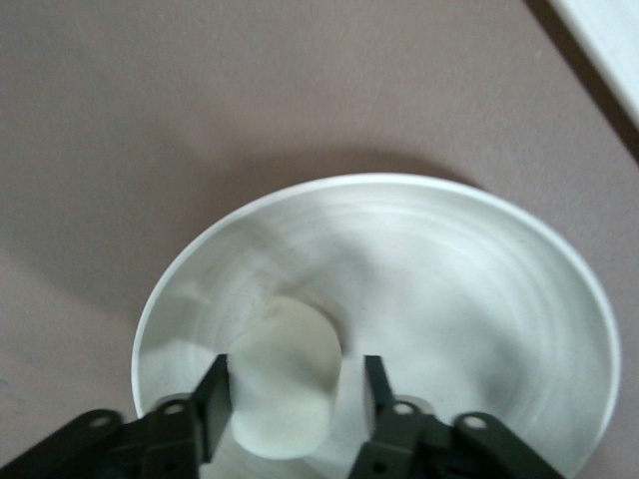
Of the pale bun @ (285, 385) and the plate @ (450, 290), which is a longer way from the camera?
plate
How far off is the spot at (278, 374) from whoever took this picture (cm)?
13.8
